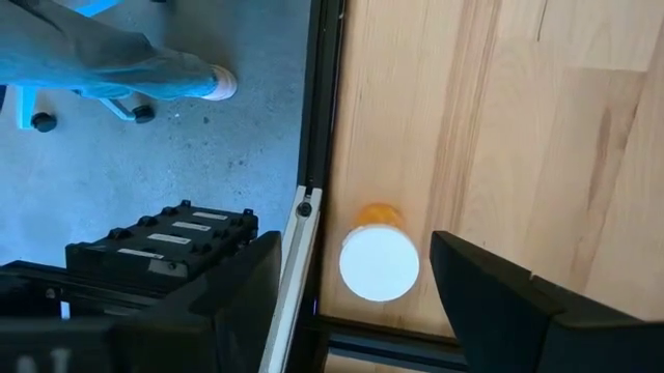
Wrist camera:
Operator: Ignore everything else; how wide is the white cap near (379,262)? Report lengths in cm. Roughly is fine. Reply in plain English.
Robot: I'd say 4 cm.
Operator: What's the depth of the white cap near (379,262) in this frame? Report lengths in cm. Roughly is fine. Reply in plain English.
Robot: The white cap near (379,262) sits about 19 cm away.
